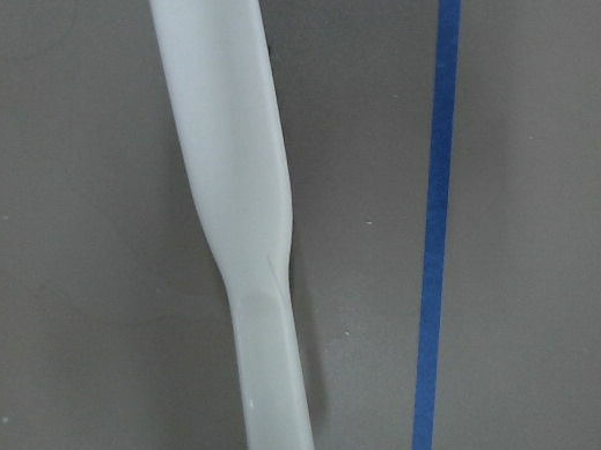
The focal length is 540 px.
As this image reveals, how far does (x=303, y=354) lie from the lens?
269mm

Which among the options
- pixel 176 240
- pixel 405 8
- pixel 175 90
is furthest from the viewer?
pixel 176 240

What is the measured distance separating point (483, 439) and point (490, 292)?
0.256 ft

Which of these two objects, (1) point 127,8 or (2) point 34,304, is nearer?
(1) point 127,8

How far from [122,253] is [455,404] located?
0.18 m

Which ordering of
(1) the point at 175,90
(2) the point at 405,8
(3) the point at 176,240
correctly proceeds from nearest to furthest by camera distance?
(1) the point at 175,90
(2) the point at 405,8
(3) the point at 176,240

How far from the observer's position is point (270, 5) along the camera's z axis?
0.797ft

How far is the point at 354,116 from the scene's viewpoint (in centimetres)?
25.0

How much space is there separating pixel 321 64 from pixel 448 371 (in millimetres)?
164

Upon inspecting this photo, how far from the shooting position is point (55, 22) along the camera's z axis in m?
0.25

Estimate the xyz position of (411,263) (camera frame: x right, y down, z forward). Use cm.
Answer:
(5.4, 1.9, 26.0)

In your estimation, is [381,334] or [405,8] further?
[381,334]

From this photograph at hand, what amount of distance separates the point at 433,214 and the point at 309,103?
8.0 centimetres

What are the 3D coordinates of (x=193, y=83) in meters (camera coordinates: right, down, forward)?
(-0.041, -0.054, 0.206)

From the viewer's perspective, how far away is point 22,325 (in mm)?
271

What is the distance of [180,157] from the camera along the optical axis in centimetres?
25.5

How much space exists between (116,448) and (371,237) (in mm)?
168

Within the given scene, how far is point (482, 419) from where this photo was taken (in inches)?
10.72

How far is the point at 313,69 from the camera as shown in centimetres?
24.7

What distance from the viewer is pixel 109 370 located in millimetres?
273

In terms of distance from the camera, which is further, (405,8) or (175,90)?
(405,8)

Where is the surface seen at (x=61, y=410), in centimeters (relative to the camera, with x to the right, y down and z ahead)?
(-12.0, 9.3, 27.8)

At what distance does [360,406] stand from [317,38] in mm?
182
